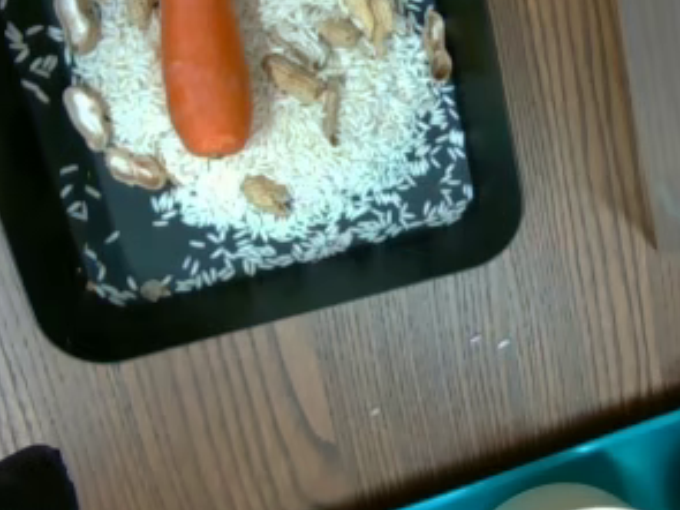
distance camera the spot at pixel (383, 114)
=> 12 in
How distant is the spot at pixel (383, 114) from the spot at pixel (660, 70)?
=> 4 in
Find the depth of the spot at pixel (660, 70).
=> 11 in
How far off is the spot at pixel (561, 291) from whoever took this picture?
=> 13 in
Can you see whether the spot at pixel (190, 47) or the spot at pixel (459, 349) is farther from the camera?
=> the spot at pixel (459, 349)
Which is nearer in depth, the spot at pixel (678, 137) or the spot at pixel (298, 467)?
=> the spot at pixel (678, 137)
I'm wondering how far the spot at pixel (298, 467) is from the spot at pixel (678, 137).
=> 9 in
Can you estimate how far the spot at pixel (561, 291) is from the spot at pixel (459, 349)?
=> 2 in
